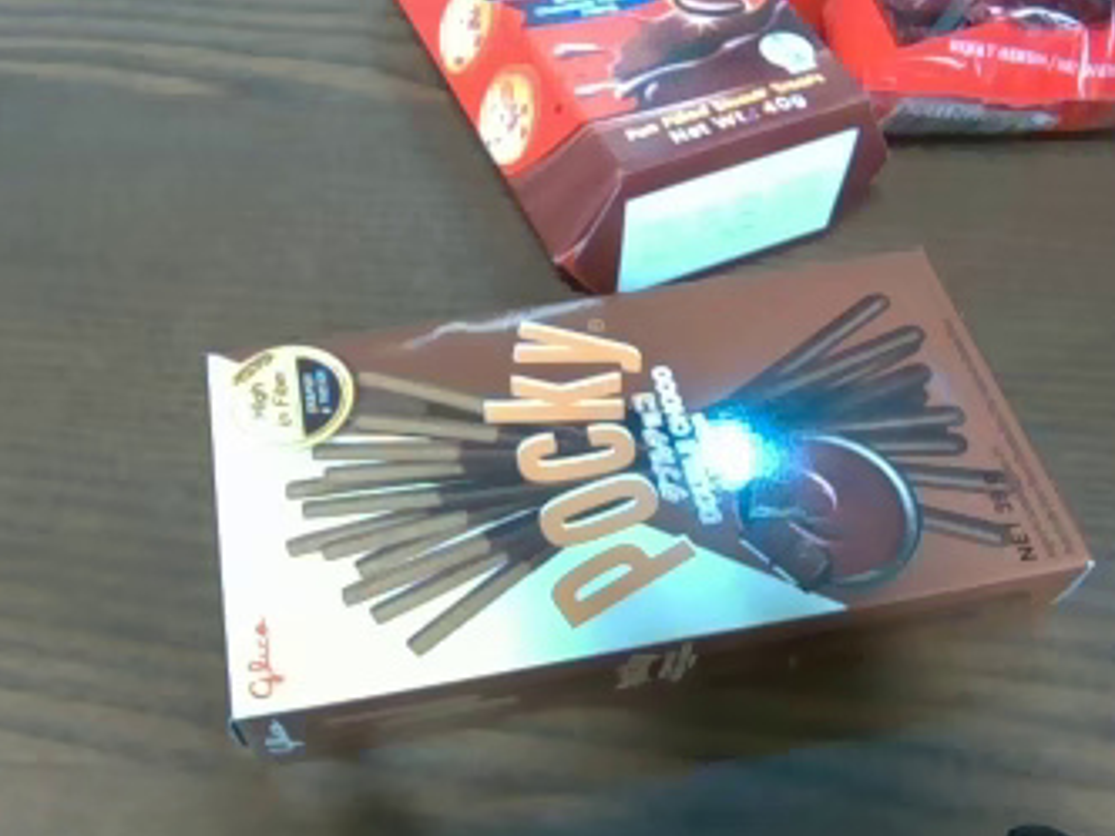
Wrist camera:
[INFO] estimated depth of the brown stick-biscuit box at column 569, row 495: 0.194m.
[INFO] the brown stick-biscuit box at column 569, row 495 tip-to-tip length: 0.145m.
